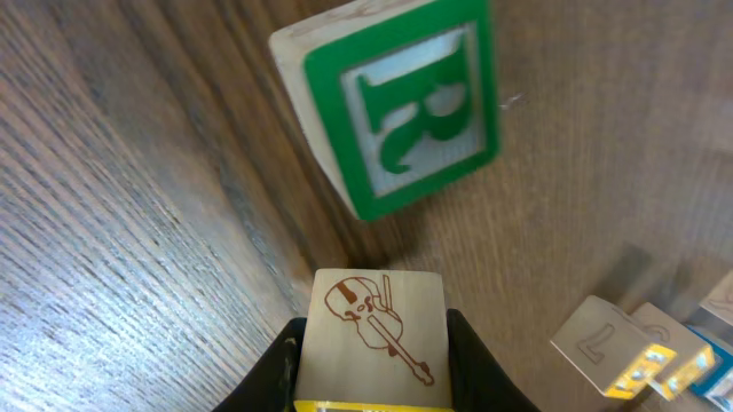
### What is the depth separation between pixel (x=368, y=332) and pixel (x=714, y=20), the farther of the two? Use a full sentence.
The extra depth of pixel (x=714, y=20) over pixel (x=368, y=332) is 4.1 cm.

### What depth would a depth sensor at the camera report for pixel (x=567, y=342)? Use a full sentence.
Relative to the camera, pixel (x=567, y=342) sits at a depth of 17.4 cm.

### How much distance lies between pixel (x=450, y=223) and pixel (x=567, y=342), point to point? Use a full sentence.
Pixel (x=567, y=342) lies at a distance from pixel (x=450, y=223) of about 10.5 cm.

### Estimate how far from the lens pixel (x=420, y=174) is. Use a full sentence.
From where the picture was taken, pixel (x=420, y=174) is about 6.5 cm away.

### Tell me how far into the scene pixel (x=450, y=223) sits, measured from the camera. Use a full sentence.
Pixel (x=450, y=223) sits 12.0 cm from the camera.

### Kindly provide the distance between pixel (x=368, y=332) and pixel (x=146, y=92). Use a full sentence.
Pixel (x=368, y=332) and pixel (x=146, y=92) sit about 6.7 cm from each other.

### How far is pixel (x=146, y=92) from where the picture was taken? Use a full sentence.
The estimated depth of pixel (x=146, y=92) from the camera is 7.2 cm.

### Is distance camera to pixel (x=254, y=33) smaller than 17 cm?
yes

